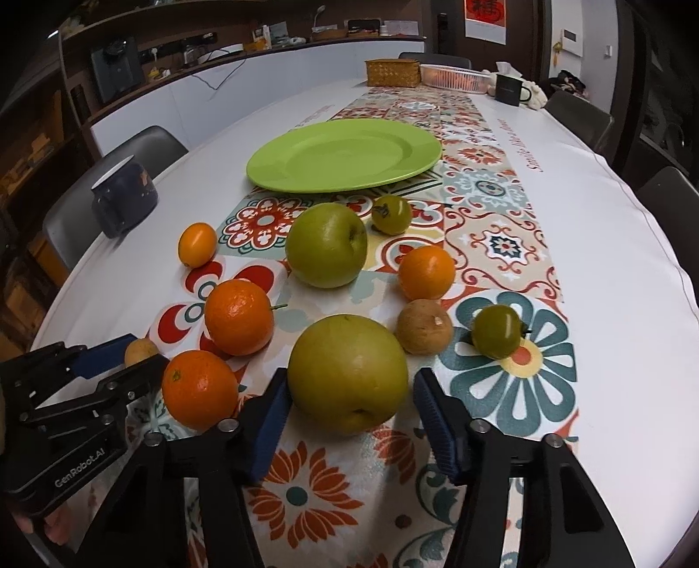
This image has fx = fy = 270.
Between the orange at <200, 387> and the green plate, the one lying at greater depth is the green plate.
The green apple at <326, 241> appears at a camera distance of 5.4 in.
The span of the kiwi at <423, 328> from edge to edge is 1.1 in.
